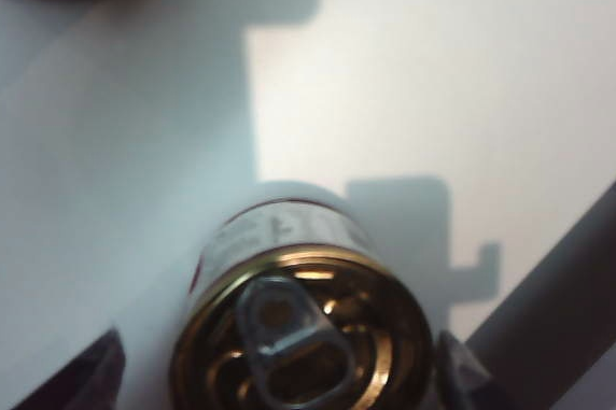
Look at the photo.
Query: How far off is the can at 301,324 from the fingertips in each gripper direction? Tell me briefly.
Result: Approximately 0.4 cm to the right, 0.5 cm up and 0.2 cm forward.
